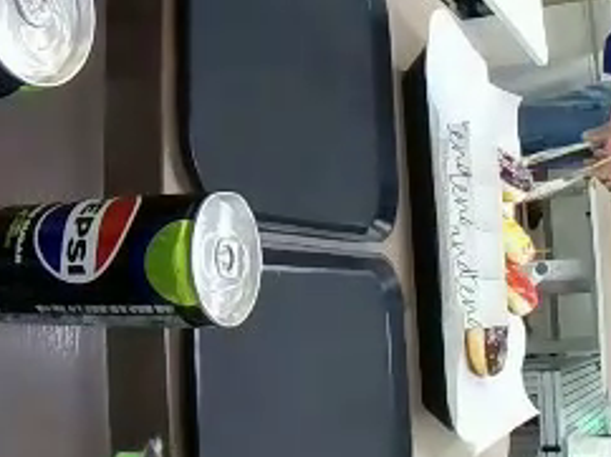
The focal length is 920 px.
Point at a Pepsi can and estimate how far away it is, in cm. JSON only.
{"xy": [137, 258], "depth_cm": 31.7}
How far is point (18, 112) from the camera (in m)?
0.403
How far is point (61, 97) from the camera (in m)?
0.432
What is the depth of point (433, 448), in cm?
87.6
